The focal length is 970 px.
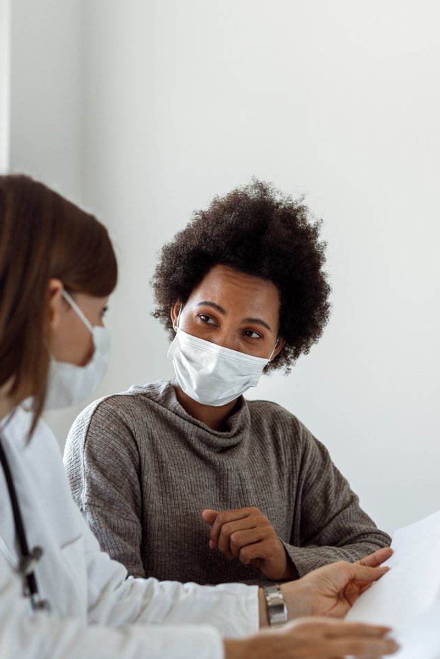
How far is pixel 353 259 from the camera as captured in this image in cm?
296

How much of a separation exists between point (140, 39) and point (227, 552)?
2.41 metres

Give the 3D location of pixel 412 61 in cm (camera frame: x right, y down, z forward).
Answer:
(58, -80, 291)

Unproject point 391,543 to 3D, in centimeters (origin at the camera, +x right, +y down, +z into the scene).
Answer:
(28, 35, 157)

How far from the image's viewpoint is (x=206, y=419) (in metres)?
1.75

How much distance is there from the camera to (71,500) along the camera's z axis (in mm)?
1127

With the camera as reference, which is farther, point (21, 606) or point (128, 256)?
point (128, 256)

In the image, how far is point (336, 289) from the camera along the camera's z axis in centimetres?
298

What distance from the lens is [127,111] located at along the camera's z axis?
340 cm

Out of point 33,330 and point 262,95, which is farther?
point 262,95

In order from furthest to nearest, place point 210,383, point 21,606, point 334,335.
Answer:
point 334,335 > point 210,383 > point 21,606

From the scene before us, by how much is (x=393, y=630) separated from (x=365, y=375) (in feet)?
6.58

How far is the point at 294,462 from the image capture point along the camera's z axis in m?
1.79

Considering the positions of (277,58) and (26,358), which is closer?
(26,358)

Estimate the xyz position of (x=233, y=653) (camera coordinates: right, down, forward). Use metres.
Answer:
(0.01, 0.29, 0.84)

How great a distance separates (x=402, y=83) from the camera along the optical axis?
9.59 ft

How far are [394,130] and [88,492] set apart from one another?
6.07 ft

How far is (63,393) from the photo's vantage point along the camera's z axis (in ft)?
3.52

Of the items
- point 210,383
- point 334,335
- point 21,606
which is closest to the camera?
point 21,606

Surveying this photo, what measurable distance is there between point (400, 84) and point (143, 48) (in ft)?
3.15

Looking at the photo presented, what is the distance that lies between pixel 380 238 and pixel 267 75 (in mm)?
685

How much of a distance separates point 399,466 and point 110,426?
149 cm

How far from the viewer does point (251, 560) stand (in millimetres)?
1425
